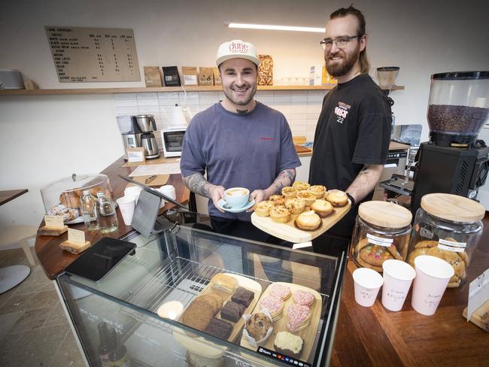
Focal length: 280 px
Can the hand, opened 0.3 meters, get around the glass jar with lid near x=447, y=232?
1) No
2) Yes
2)
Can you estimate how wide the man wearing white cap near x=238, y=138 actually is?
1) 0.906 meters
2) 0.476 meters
2)
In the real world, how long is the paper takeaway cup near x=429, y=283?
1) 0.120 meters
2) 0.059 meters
1)
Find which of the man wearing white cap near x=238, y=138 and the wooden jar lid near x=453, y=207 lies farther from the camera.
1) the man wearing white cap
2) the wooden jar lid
1)
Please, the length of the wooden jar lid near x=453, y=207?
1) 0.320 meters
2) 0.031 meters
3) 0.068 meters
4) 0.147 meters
4)
